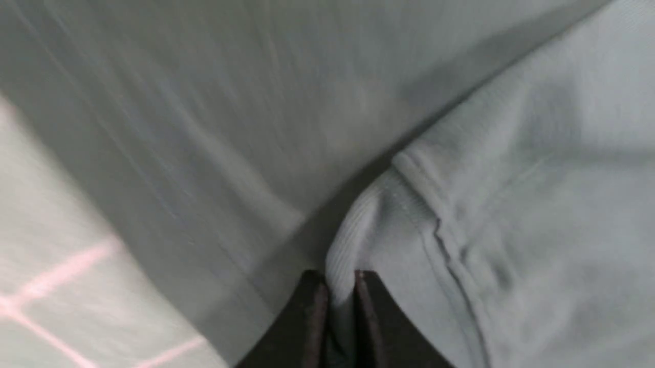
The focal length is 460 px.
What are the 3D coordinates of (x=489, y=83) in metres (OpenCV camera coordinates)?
(0.042, -0.028, 0.121)

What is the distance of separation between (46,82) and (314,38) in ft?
0.21

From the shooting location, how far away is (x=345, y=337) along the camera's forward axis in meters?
0.10

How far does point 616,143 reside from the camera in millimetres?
130

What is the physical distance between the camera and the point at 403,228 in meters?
0.13

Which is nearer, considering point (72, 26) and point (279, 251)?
point (72, 26)

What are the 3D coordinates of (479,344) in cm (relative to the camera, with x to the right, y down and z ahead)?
(4.6, 4.8, 14.3)

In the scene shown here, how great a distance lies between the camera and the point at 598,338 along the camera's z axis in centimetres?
15.4

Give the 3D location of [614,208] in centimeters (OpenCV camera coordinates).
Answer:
(8.5, 0.6, 13.8)

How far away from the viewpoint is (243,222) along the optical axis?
0.13 m

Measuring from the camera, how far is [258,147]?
4.80 inches

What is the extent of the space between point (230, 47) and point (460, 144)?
6.4 cm

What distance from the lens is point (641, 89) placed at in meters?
0.12

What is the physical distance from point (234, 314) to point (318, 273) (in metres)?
0.04

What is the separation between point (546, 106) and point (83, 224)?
128 mm

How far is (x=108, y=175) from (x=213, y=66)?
4.0cm

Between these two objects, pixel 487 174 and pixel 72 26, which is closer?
pixel 72 26

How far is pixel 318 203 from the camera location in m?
0.13

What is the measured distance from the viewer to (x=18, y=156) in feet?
0.38

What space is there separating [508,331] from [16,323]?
0.484ft
